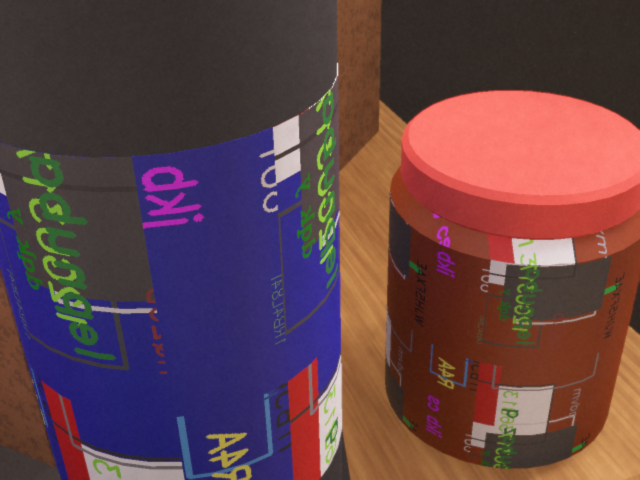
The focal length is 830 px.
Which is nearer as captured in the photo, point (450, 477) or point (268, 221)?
point (268, 221)

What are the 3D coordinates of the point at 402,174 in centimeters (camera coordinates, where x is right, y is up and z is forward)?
(2.6, 2.1, 26.7)

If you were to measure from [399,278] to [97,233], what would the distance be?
12.8cm

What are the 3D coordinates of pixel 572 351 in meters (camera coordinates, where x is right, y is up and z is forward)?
(0.079, -0.035, 0.259)

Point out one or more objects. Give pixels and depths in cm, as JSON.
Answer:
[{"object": "jar", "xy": [511, 274], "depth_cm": 24.2}]

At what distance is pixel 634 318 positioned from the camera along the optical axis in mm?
717

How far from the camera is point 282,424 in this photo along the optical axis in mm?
214

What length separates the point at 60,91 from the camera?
154 mm

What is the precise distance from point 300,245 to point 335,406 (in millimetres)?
67

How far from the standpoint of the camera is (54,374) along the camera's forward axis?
0.662 feet

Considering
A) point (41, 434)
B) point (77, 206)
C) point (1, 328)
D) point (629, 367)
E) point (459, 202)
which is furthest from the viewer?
point (629, 367)

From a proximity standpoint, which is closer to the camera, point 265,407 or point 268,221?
point 268,221

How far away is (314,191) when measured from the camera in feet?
0.621

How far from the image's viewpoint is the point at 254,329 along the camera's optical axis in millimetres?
192

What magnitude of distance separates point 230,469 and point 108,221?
0.078m

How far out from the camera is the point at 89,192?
0.541ft

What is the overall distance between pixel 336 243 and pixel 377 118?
1.027 feet

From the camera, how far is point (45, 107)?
0.512 feet
